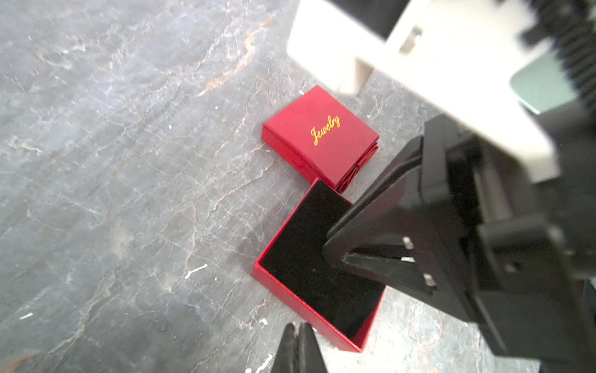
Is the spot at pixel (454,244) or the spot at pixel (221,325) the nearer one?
spot at pixel (454,244)
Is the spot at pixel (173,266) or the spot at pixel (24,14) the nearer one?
spot at pixel (173,266)
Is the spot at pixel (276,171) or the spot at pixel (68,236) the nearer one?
spot at pixel (68,236)
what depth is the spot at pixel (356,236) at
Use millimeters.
120
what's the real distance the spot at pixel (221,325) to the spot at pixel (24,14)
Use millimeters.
328
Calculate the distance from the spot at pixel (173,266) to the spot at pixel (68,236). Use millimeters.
70
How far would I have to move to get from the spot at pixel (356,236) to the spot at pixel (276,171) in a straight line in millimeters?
118
